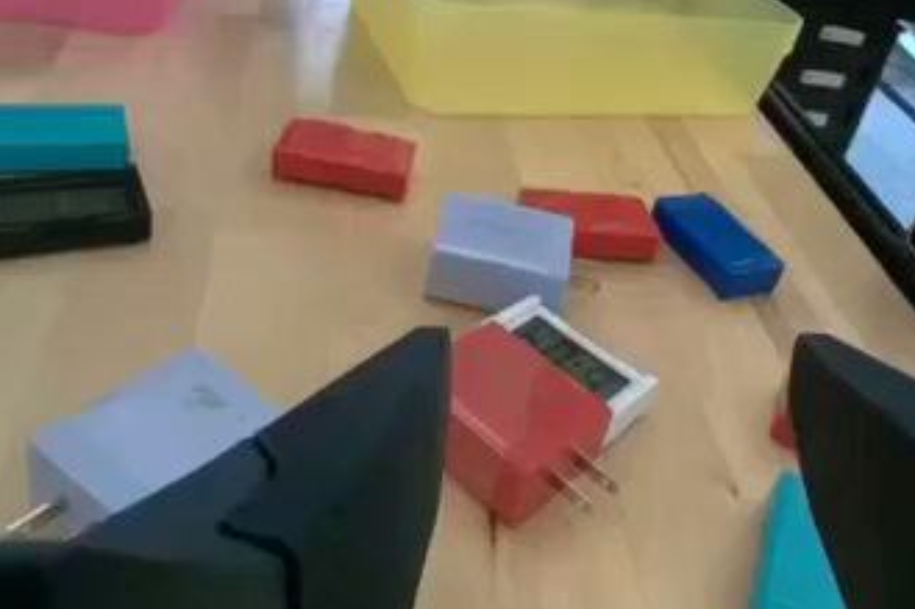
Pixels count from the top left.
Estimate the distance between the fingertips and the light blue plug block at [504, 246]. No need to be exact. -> 25 cm
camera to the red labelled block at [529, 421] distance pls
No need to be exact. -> 29 cm
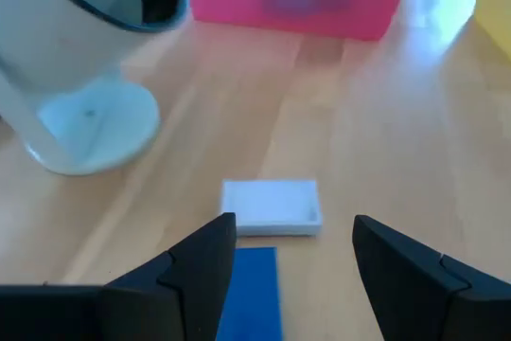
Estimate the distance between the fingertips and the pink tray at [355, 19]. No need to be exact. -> 30 cm
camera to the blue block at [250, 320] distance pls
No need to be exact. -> 15 cm
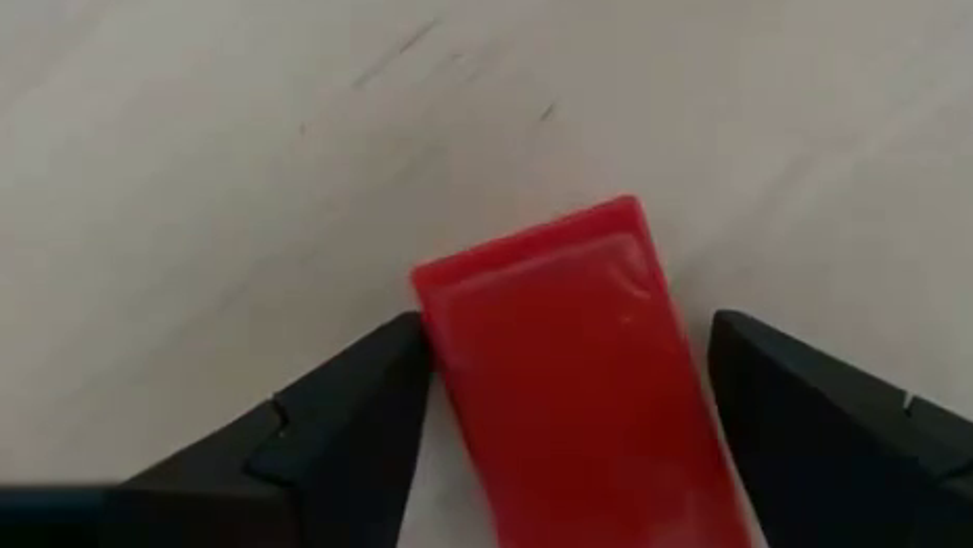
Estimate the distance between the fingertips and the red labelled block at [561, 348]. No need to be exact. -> 2 cm
